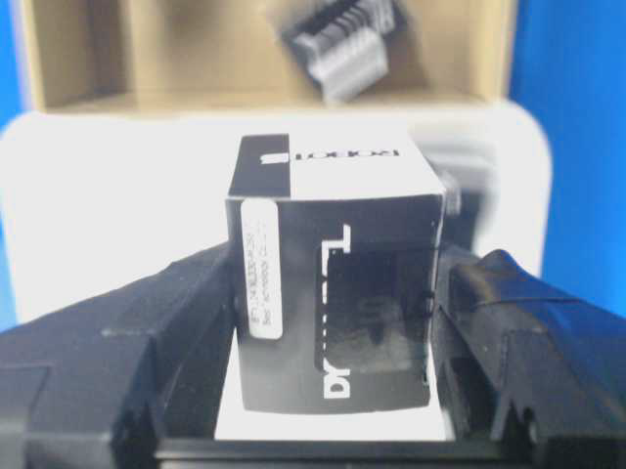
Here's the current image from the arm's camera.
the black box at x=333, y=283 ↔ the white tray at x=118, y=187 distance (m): 0.25
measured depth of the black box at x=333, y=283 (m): 0.14
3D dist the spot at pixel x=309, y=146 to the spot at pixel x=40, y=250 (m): 0.24
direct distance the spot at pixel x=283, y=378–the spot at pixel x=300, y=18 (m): 0.20
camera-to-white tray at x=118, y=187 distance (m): 0.36
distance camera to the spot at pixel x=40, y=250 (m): 0.36
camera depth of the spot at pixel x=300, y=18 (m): 0.30
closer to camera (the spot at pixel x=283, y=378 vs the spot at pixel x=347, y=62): spot at pixel x=283, y=378
